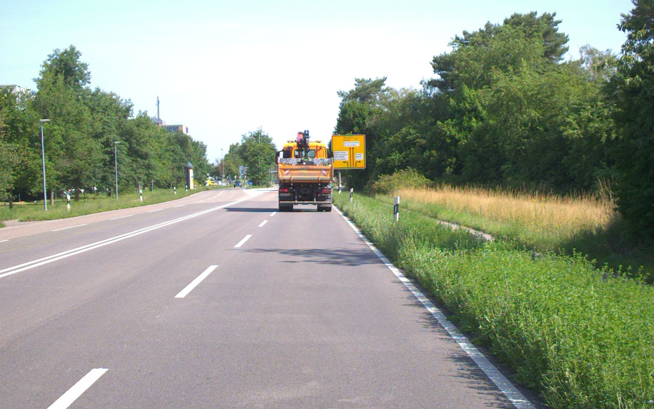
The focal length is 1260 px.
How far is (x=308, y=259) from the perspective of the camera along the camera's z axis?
78.6 ft

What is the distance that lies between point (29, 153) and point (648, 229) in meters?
55.0

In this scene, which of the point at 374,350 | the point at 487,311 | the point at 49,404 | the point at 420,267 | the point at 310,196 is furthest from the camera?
the point at 310,196

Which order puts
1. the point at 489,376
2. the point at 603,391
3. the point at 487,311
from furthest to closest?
1. the point at 487,311
2. the point at 489,376
3. the point at 603,391

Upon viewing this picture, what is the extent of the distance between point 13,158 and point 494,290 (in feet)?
202

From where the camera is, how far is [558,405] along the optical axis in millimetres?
8055

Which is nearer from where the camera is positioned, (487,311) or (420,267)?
(487,311)

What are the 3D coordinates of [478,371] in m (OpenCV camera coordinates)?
(1.22, 1.33, 10.09)

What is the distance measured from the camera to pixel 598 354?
7914 millimetres

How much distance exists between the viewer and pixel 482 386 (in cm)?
939

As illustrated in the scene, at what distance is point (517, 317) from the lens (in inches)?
411

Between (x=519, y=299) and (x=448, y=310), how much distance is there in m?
3.57

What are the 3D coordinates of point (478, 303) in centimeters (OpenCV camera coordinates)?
(149, 96, 1237)

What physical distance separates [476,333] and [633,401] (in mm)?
5295

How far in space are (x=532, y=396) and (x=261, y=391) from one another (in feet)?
6.29

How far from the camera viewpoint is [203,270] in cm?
2079

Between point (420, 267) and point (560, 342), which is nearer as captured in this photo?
point (560, 342)

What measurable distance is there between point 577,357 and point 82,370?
4.00m

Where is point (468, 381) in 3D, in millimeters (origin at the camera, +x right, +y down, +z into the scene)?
(1078, 1333, 9576)

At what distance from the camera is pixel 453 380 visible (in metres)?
9.61

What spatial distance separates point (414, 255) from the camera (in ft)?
70.7

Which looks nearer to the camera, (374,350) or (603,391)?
(603,391)

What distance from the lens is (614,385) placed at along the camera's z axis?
23.2ft
